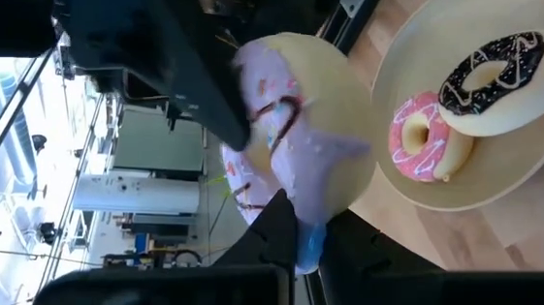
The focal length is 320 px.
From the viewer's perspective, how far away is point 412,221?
319mm

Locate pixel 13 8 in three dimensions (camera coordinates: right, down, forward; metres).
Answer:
(-0.099, -0.055, 0.121)

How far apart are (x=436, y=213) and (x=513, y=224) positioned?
0.225ft

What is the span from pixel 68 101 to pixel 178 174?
1.756m

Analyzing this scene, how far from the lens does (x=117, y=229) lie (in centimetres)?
457.5

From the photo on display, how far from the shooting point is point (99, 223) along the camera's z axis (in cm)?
451.1

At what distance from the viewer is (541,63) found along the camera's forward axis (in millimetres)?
179

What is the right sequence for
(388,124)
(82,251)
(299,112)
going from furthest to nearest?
(82,251)
(388,124)
(299,112)

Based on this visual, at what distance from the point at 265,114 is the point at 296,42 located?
25 millimetres

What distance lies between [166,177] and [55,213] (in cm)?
145.2

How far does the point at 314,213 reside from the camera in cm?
8.4

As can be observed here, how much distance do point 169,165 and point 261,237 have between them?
479.0cm

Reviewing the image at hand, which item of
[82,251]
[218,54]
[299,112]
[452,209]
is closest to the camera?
[299,112]

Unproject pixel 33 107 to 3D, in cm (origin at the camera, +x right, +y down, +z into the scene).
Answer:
(-290.0, -54.3, 384.3)

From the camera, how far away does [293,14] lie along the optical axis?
5.96 inches

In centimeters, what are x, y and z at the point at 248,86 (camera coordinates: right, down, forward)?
(-0.8, -2.2, 10.6)

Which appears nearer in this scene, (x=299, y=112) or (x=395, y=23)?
(x=299, y=112)

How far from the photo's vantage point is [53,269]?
4.107 m

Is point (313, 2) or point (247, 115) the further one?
point (313, 2)

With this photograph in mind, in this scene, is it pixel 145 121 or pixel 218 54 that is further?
pixel 145 121

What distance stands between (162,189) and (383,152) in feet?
15.313

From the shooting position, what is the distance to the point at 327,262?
80mm

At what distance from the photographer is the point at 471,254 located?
25.7 cm
